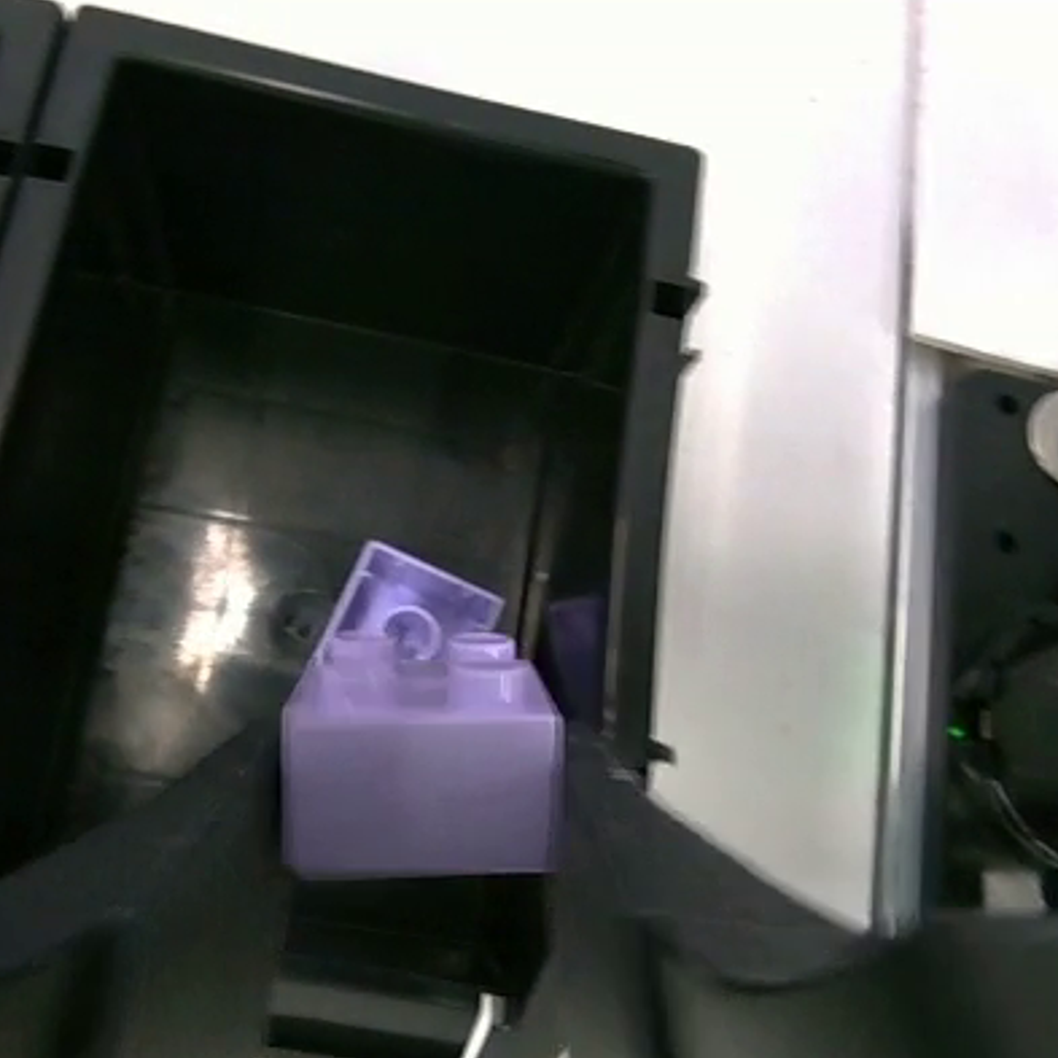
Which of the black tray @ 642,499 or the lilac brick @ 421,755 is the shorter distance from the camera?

Closer: the lilac brick

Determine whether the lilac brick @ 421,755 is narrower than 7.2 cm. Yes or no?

Yes

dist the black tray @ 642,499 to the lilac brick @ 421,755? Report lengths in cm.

It's about 7.4 cm.

